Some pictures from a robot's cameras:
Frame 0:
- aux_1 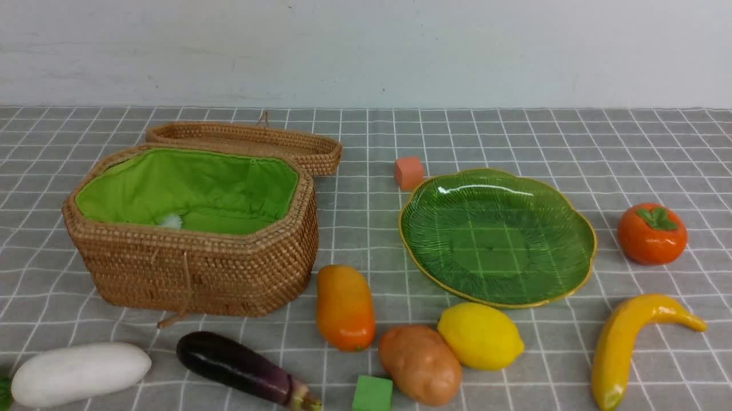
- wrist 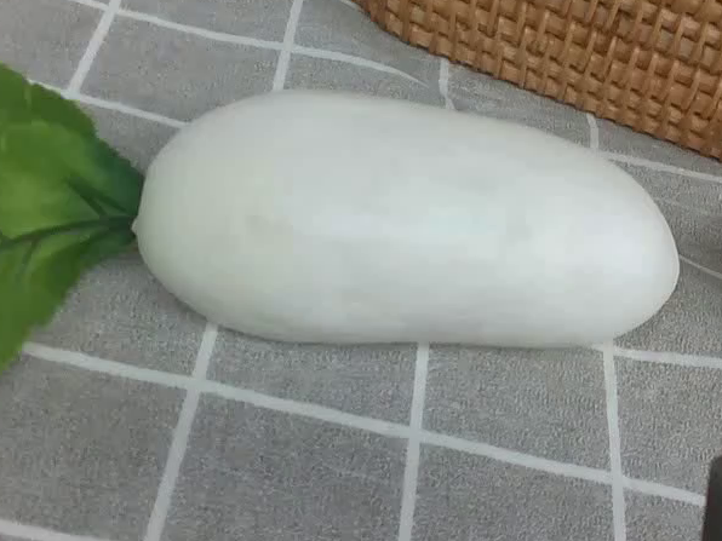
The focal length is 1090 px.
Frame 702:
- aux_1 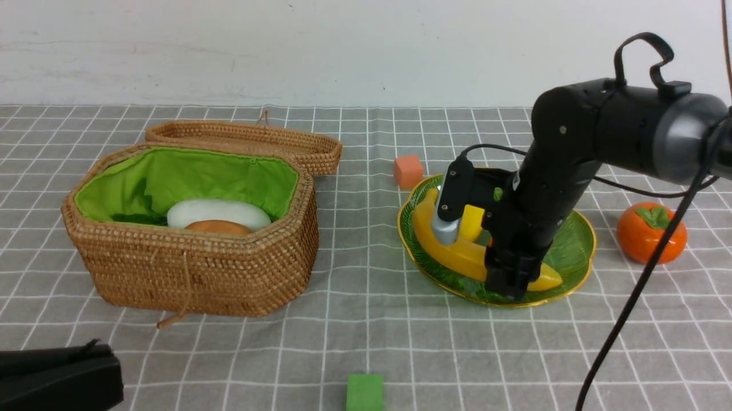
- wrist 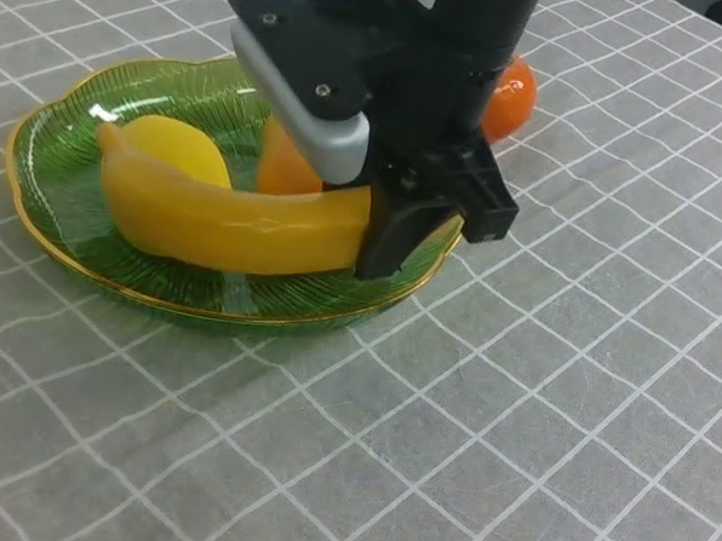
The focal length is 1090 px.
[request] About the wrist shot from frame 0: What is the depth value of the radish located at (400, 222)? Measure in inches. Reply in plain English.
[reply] The range from the camera to the radish located at (400, 222) is 8.7 in.
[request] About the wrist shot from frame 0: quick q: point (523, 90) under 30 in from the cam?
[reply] Yes.
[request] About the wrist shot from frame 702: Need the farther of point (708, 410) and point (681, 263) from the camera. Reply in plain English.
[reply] When point (708, 410) and point (681, 263) are compared by camera distance, the farther is point (681, 263).
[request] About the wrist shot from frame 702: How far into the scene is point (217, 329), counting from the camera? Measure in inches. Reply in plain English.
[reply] Measured from the camera, point (217, 329) is 22.7 in away.
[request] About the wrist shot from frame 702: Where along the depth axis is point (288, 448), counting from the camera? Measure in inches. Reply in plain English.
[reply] The distance between the camera and point (288, 448) comes out to 21.1 in.
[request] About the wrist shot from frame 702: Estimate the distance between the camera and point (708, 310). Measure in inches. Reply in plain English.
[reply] Relative to the camera, point (708, 310) sits at a depth of 26.4 in.
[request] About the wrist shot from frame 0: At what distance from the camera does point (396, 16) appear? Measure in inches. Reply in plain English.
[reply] The range from the camera to point (396, 16) is 12.7 in.
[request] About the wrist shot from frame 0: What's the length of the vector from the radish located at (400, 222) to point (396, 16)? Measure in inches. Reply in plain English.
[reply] The Euclidean distance from the radish located at (400, 222) to point (396, 16) measures 4.8 in.
